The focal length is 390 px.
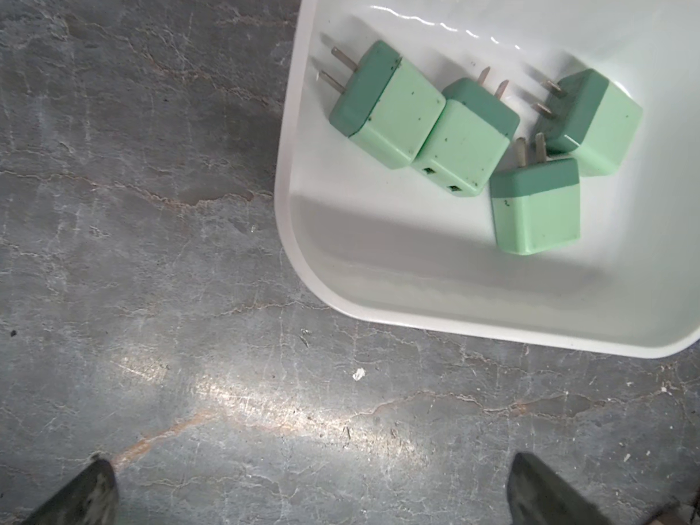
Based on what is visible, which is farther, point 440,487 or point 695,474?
point 695,474

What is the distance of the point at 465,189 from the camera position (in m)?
0.220

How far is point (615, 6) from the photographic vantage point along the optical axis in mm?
206

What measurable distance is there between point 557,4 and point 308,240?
16.5cm

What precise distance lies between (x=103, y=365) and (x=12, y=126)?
0.122m

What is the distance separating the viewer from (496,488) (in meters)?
0.276

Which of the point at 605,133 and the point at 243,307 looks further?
the point at 605,133

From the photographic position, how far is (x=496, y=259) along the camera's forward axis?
0.838ft

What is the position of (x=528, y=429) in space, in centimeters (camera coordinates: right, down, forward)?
(12.0, 10.8, 27.8)

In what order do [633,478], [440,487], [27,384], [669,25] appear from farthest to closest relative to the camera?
[633,478] → [440,487] → [669,25] → [27,384]

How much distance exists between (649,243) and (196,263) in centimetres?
27.6

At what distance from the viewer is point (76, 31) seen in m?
0.180

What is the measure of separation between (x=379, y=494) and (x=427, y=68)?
0.808 feet

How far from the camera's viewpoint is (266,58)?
20.7cm

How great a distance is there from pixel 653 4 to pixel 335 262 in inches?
7.42

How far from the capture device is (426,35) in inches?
8.90

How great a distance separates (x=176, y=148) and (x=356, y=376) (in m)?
0.161

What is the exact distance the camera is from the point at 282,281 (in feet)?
0.722

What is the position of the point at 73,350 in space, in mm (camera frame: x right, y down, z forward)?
(-149, 44, 191)

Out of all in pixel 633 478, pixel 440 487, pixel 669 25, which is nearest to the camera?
pixel 669 25

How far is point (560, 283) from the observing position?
27.0 cm

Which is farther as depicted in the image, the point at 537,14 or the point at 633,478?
the point at 633,478

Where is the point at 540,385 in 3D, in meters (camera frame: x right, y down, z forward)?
(0.127, 0.079, 0.277)
